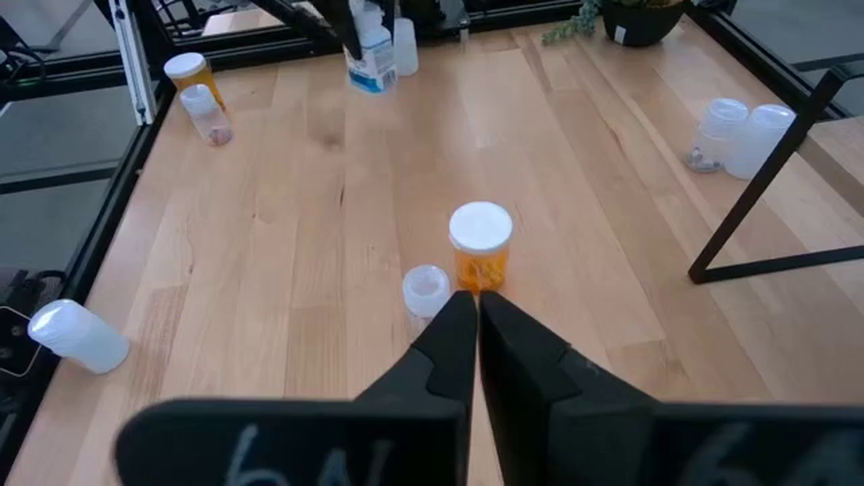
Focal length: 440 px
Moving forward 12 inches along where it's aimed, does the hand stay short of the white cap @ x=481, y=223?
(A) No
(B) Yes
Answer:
A
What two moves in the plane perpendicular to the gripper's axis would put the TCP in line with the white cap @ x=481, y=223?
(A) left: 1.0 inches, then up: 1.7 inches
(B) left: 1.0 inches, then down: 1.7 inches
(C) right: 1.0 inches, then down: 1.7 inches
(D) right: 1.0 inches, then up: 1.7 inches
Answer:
C
